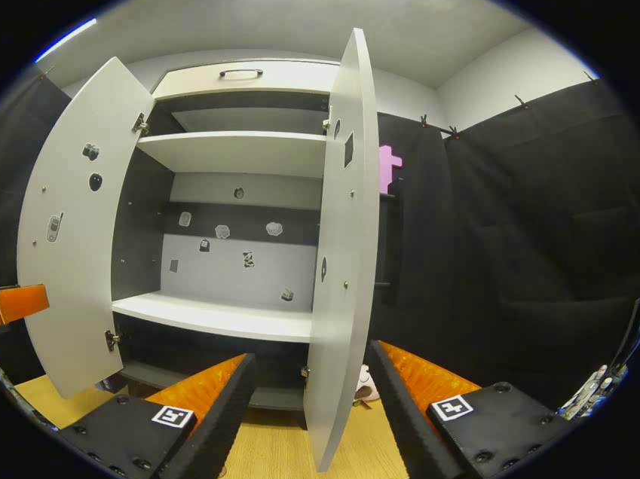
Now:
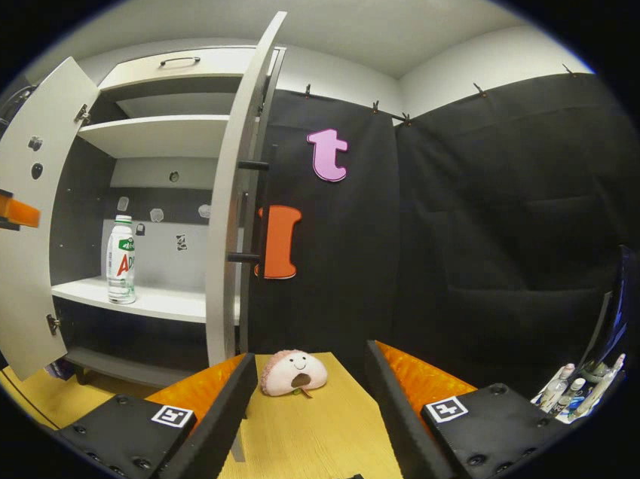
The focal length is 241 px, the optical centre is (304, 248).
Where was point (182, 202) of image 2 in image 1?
[248, 219]
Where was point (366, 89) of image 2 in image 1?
[408, 101]
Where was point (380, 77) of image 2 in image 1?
[419, 89]
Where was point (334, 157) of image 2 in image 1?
[390, 173]
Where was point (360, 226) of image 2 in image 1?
[418, 241]
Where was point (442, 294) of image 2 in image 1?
[494, 307]
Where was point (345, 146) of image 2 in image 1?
[400, 162]
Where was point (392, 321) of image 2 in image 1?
[445, 335]
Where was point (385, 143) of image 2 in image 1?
[437, 158]
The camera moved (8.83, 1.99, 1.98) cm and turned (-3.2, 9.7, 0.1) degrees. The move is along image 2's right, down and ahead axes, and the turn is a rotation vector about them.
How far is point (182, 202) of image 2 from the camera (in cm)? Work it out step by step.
In image 1: (248, 219)
Lens distortion: too large to triangulate
Depth ~ 69.2 cm
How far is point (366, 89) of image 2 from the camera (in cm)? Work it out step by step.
In image 1: (408, 101)
Lens distortion: too large to triangulate
Depth ~ 170.6 cm
